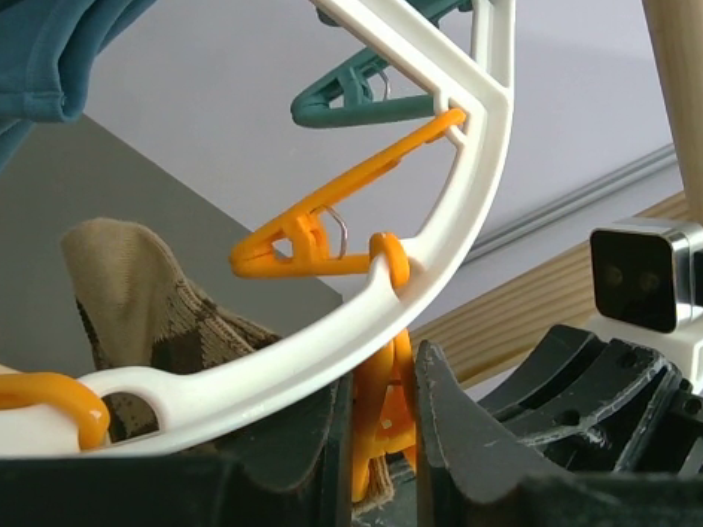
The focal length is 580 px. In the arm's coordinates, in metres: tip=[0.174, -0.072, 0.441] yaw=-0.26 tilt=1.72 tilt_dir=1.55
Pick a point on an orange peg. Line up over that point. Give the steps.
Orange peg: at (389, 399)
Spot straight below the gripper: left of the image
Error right in the image ~ 0.000 m
Error up in the image ~ -0.016 m
Image right, in the arm's axes = (cos(yaw), sin(yaw)) = (cos(-0.26), sin(-0.26)) = (0.966, -0.257)
Image up, in the arm's axes = (-sin(yaw), cos(yaw)) = (0.257, 0.966)
Move = error right * image right + error up * image up = 0.000 * (0.966, -0.257) + (-0.016) * (0.257, 0.966) = (-0.004, -0.015) m
Goal = tip + move = (0.174, -0.072) + (-0.004, -0.015) = (0.170, -0.087) m
Length of the move = sqrt((-0.004)**2 + (-0.015)**2) = 0.016 m
Lined up before the move (within 0.02 m)? 0.016 < 0.02, so yes
